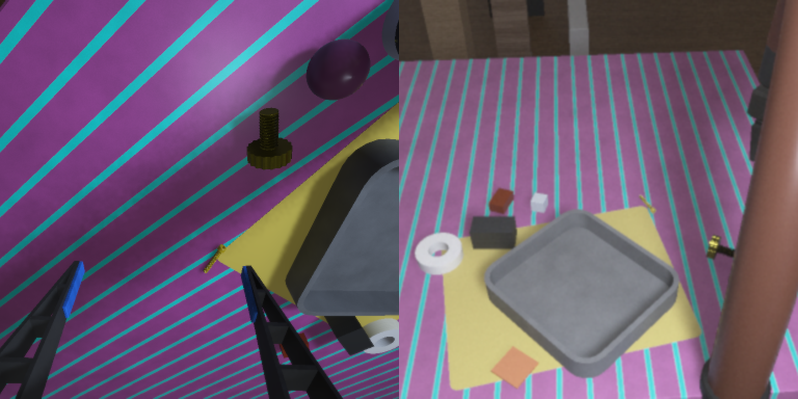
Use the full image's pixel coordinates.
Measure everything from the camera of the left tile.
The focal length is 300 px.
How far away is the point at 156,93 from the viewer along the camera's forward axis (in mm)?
243

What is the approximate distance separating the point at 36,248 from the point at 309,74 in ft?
1.034

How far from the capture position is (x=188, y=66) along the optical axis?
0.774 feet

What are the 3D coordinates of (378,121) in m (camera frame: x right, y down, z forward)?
(0.166, -0.073, 0.293)

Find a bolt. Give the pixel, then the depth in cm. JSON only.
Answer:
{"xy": [269, 143], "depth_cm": 25.9}

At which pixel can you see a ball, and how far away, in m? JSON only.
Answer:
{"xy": [338, 69], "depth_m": 0.218}

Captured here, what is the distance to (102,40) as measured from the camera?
21.4cm

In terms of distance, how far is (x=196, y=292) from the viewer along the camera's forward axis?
40.0 cm

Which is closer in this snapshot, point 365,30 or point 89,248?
point 365,30

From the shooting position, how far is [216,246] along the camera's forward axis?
35.6cm

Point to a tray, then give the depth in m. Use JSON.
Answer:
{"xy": [377, 238], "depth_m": 0.385}

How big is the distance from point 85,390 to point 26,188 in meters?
0.427

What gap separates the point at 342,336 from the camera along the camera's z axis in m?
0.443

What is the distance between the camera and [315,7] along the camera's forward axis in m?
0.229

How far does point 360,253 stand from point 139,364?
37.8 centimetres

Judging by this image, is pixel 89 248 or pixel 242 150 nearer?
pixel 242 150

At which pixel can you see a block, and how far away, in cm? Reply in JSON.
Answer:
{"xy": [349, 334], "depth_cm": 44.1}

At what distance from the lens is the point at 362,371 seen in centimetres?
61.6

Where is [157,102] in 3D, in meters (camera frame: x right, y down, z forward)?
(-0.036, -0.082, 0.247)

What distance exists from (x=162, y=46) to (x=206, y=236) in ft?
0.664
